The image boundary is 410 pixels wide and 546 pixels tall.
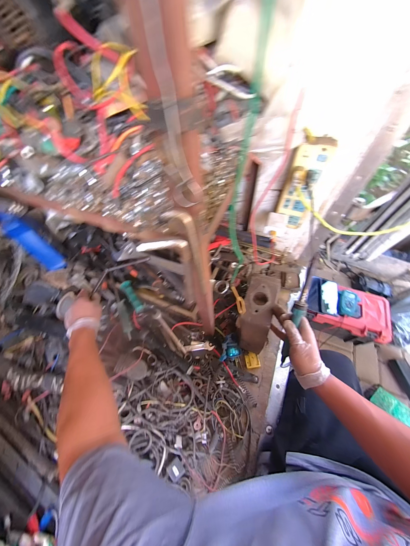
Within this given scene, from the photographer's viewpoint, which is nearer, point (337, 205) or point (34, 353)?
point (337, 205)

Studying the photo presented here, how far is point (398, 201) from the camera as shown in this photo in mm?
524

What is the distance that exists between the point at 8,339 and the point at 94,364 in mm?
451

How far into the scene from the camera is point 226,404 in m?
0.493

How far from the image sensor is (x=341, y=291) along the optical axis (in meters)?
0.777

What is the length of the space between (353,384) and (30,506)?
775 millimetres

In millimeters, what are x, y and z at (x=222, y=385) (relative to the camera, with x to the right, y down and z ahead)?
(47, 301, 512)

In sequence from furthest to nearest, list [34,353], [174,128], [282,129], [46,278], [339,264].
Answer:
[339,264] → [46,278] → [34,353] → [282,129] → [174,128]

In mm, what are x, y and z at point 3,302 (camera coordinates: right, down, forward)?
(-662, 96, 629)

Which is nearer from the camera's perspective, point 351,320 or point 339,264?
point 351,320

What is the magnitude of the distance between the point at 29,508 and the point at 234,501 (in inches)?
17.25

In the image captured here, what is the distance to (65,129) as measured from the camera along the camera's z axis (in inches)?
10.06

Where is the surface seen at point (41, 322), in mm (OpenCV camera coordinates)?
(-489, 147, 571)

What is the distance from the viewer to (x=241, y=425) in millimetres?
476

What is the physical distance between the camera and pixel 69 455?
0.863ft

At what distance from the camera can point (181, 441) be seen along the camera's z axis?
45.7 cm

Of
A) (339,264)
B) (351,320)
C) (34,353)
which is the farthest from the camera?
(339,264)

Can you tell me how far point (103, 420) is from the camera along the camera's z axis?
1.005 ft

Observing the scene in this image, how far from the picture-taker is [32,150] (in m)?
0.285

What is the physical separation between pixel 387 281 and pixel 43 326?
151.5cm

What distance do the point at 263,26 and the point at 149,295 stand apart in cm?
56.6

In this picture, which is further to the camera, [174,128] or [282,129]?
[282,129]

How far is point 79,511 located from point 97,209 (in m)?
0.346
